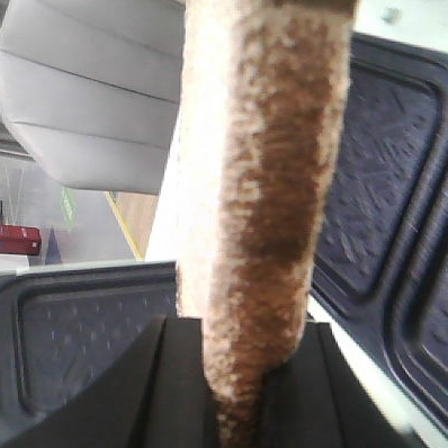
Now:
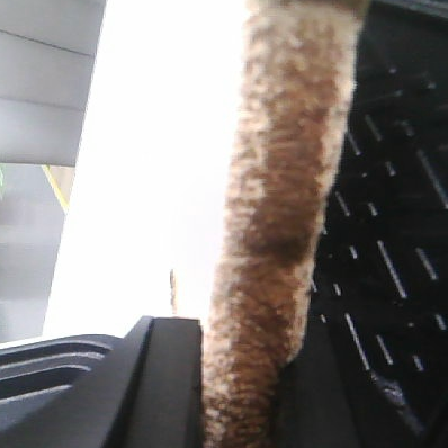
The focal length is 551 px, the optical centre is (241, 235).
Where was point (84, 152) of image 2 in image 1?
[173, 170]
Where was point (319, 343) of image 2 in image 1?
on the gripper
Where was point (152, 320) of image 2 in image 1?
on the gripper
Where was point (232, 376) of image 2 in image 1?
moved
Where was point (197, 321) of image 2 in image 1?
on the gripper
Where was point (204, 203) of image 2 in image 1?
hidden
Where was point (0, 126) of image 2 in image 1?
[89, 159]
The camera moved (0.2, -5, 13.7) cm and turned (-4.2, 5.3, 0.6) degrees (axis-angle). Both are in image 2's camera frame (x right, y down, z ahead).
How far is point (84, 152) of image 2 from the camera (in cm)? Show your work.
Same point in image 1: (173, 170)
Lens distortion: small
Without the rotation = (173, 170) rotated by (4.2, -5.3, -0.6) degrees = (118, 128)
Shift in x = 118 − 84 = 34 px
Pixels from centre = 118 − 241 = -123 px
Depth = (focal length × move right − pixels from centre × move ahead) ÷ shift = (551 × 0.2 − (-123) × 13.7) ÷ 34 = (110.2 − (-1685.1)) ÷ 34 = 1795.3 ÷ 34 = 52.8 cm
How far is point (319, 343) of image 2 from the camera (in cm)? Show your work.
Same point in image 1: it moves with the camera, so can't triangulate
Estimated depth ≈ 10.4 cm
